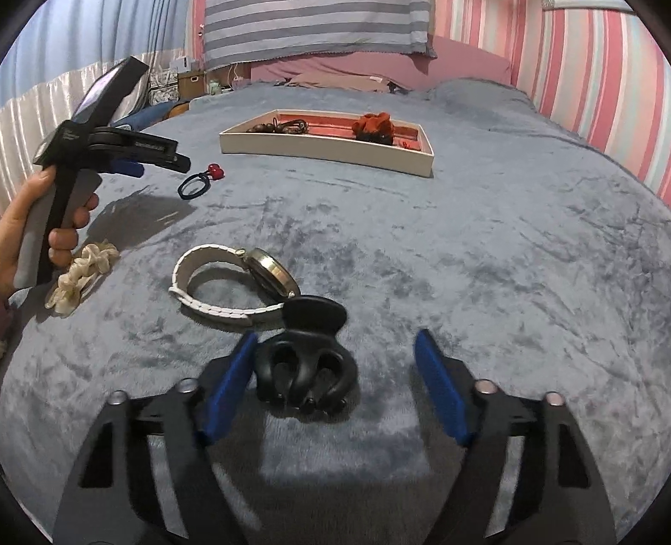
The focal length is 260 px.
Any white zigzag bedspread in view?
no

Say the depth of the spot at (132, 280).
It's 15.9 cm away.

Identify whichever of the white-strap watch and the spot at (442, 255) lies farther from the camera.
It would be the spot at (442, 255).

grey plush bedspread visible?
yes

